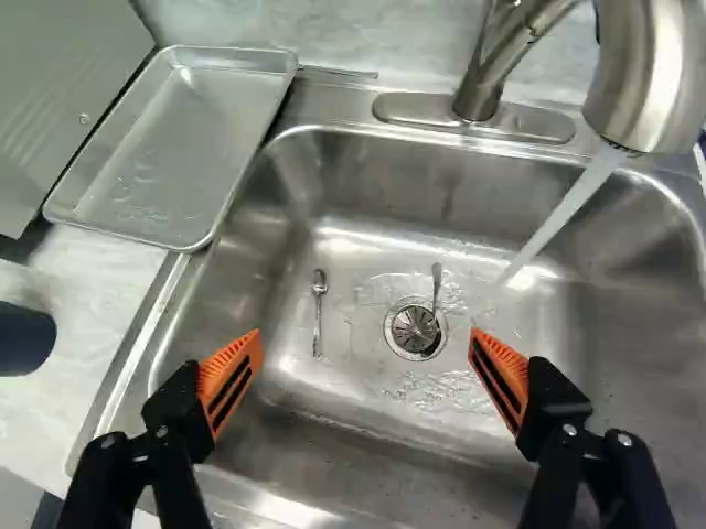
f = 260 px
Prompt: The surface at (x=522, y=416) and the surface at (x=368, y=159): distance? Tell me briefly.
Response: Looks like 34 cm.

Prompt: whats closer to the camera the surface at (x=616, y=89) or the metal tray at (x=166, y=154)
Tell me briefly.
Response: The surface at (x=616, y=89) is in front.

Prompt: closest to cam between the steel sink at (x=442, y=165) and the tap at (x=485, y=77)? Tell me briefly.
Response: The tap is in front.

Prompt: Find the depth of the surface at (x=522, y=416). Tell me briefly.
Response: I'd say 12 cm.

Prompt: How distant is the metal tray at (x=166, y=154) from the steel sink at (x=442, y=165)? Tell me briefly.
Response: Roughly 37 cm.

